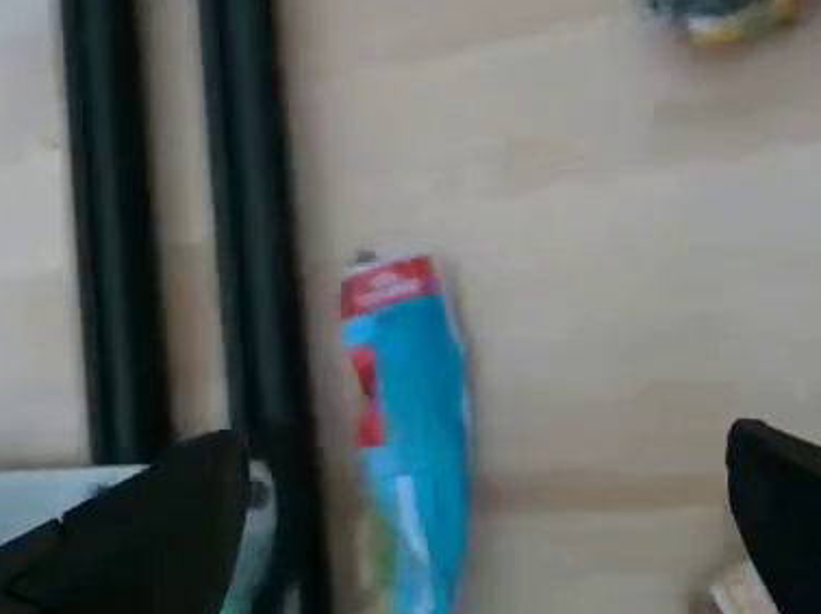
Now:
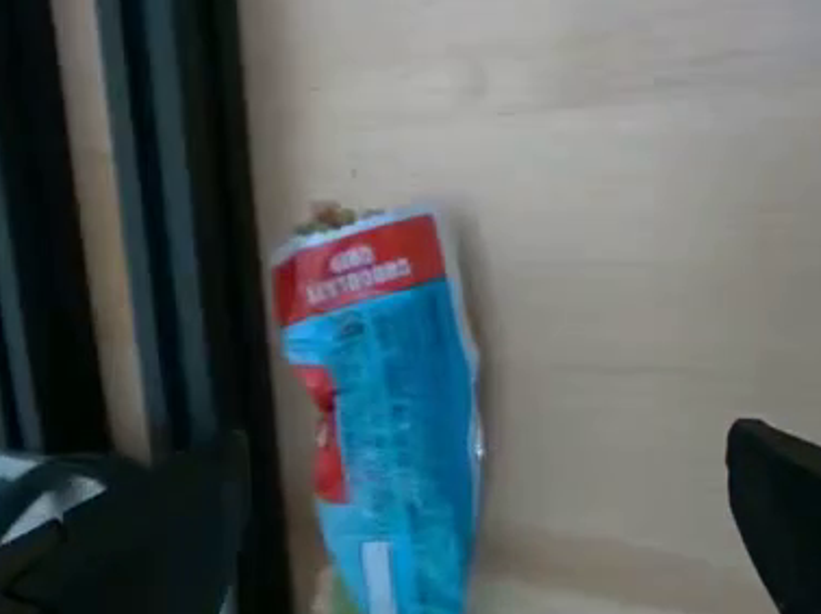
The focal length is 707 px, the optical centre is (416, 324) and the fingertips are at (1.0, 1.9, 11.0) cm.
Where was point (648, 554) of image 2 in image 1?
[603, 472]
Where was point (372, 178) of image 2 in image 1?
[386, 240]
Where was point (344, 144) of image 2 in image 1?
[365, 222]
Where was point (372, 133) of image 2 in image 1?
[384, 213]
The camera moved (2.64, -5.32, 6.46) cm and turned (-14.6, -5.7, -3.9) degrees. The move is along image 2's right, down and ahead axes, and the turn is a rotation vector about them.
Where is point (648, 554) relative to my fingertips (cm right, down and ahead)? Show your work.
Same point in image 1: (603, 472)
Lens distortion: small
With the camera's turn undone = (603, 472) rotated by (14.6, 5.7, 3.9) degrees = (671, 306)
Disparity in y = 306 - 554 = -248 px
Pixels from centre = 306 - 324 = -18 px
Depth = (focal length × move down - pixels from centre × move ahead) / disparity = (707 × (-5.32) - (-18) × 6.46) / (-248) = (-3761.24 - (-116.28)) / (-248) = -3644.96 / (-248) = 14.7 cm
Right of the camera = (x - centre x) × depth / focal length = (648 - 416) × 14.7 / 707 = 4.8 cm
Down from the camera = (y - centre y) × depth / focal length = (554 - 324) × 14.7 / 707 = 4.8 cm
From the fingertips = (right, down, depth) - fingertips = (4.8, 4.8, 14.7) - (1.0, 1.9, 11.0) = (3.8, 2.9, 3.7) cm
Would closing now pinch that exact spot? no
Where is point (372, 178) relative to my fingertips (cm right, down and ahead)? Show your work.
Same point in image 1: (386, 240)
Lens distortion: small
With the camera's turn undone = (386, 240) rotated by (14.6, 5.7, 3.9) degrees = (470, 48)
Disparity in y = 48 - 178 = -130 px
Pixels from centre = 48 - 324 = -276 px
Depth = (focal length × move down - pixels from centre × move ahead) / disparity = (707 × (-5.32) - (-276) × 6.46) / (-130) = (-3761.24 - (-1782.96)) / (-130) = -1978.28 / (-130) = 15.2 cm
Right of the camera = (x - centre x) × depth / focal length = (372 - 416) × 15.2 / 707 = -0.9 cm
Down from the camera = (y - centre y) × depth / focal length = (178 - 324) × 15.2 / 707 = -3.1 cm
From the fingertips = (right, down, depth) - fingertips = (-0.9, -3.1, 15.2) - (1.0, 1.9, 11.0) = (-1.9, -5.0, 4.2) cm
Would closing now pinch that exact spot? no
